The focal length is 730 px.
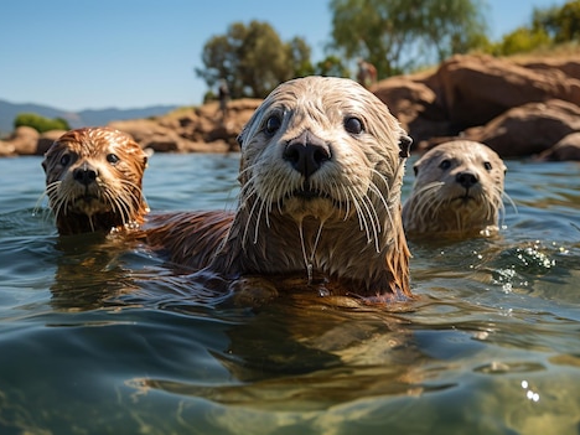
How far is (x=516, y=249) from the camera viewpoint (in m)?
6.05

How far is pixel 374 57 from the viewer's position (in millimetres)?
54215

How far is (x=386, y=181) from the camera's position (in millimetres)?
3934

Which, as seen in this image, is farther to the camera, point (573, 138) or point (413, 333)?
point (573, 138)

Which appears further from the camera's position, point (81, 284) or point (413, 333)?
point (81, 284)

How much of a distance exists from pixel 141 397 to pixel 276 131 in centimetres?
166

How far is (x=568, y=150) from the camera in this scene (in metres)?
17.4

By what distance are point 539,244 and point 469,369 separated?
3.99 m

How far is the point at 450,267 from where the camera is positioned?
5.74 metres

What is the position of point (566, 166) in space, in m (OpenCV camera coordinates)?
(5.89, -1.08, 15.68)

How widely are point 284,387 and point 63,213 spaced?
13.2 ft

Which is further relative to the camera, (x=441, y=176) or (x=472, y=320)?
(x=441, y=176)

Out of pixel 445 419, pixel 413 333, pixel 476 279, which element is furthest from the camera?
pixel 476 279

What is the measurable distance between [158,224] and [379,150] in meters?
2.95

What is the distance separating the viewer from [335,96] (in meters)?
3.86

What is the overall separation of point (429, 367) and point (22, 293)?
8.74 ft

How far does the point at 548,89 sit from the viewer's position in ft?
85.8

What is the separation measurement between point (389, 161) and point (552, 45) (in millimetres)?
37979

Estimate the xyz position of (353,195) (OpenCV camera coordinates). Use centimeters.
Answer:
(30, -11, 349)

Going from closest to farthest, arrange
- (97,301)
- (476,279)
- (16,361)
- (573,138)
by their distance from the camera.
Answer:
(16,361), (97,301), (476,279), (573,138)

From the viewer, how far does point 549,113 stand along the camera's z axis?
20.3 meters

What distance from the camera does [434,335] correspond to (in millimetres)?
3289

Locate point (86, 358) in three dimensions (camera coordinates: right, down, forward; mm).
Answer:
(-796, 551, 2833)
